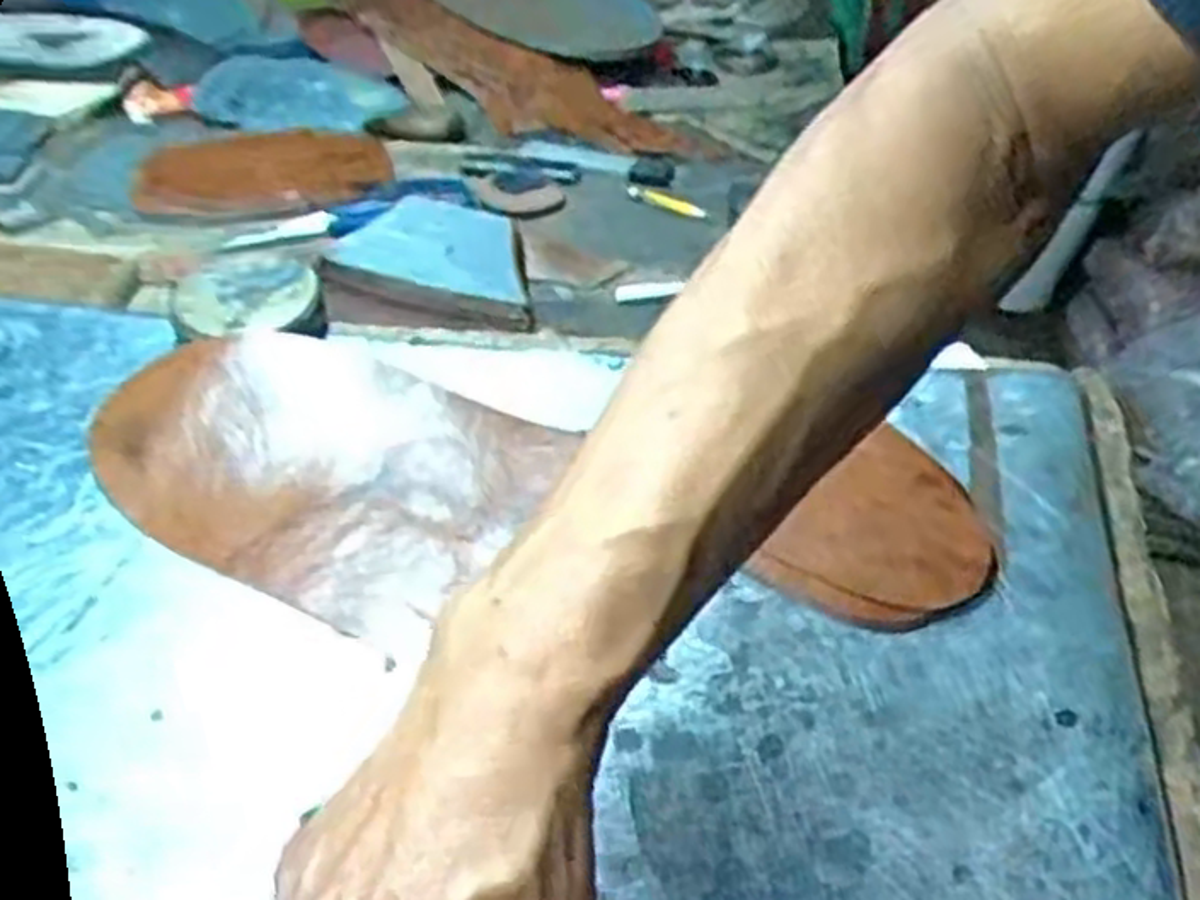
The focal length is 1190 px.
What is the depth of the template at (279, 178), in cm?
82.2
